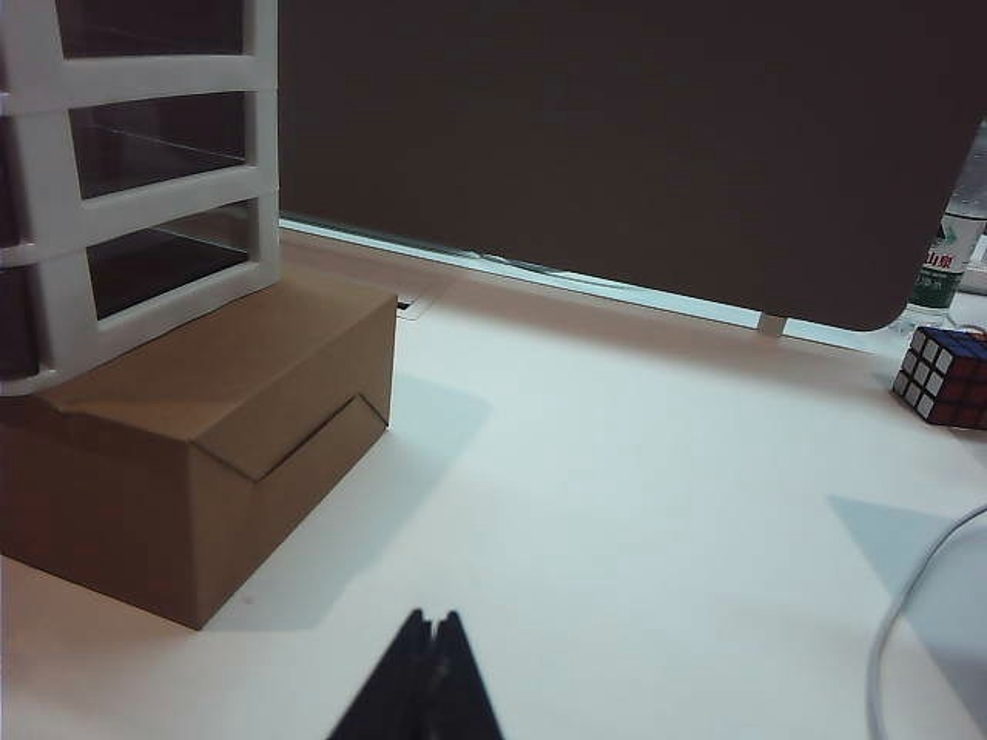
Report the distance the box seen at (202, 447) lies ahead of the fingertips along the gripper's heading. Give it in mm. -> 140 millimetres.
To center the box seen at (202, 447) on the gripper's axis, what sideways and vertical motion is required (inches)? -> 4.1 inches to the left, 3.1 inches down.
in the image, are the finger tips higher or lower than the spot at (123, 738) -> Higher.
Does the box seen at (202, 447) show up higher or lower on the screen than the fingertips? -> Higher.
